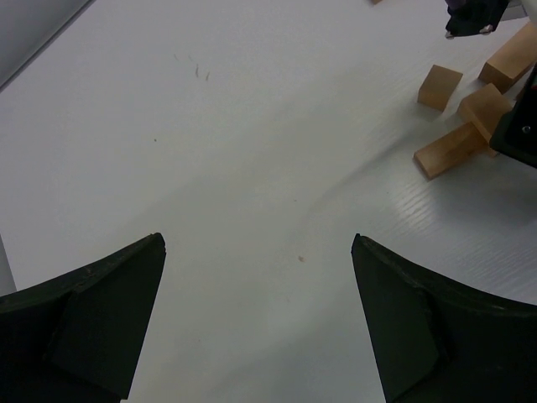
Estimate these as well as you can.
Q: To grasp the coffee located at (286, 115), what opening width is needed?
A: No coffee in view.
Q: Give the pixel coordinates of a small cube.
A: (440, 86)
